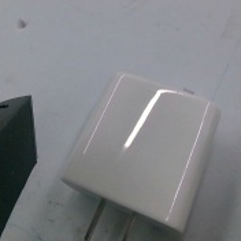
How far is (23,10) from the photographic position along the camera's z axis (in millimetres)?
173

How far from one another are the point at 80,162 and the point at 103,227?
0.113 ft

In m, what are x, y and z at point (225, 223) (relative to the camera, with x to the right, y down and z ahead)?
(0.042, 0.042, 0.123)

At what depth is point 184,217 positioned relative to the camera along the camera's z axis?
0.101 metres

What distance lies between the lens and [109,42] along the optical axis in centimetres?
16.0

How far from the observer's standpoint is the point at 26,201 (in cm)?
13.1

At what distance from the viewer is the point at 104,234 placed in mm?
124

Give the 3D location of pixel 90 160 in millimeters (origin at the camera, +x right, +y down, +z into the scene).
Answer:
(-11, 15, 109)

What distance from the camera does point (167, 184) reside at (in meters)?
0.104

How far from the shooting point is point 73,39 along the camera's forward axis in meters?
0.163

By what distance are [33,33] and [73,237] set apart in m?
0.111

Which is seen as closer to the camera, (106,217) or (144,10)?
(106,217)

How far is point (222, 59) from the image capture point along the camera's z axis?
15.1 centimetres

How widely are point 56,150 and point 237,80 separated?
0.308 feet

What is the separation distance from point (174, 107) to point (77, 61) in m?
0.067

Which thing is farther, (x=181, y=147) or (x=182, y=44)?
(x=182, y=44)

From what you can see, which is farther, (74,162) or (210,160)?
(210,160)
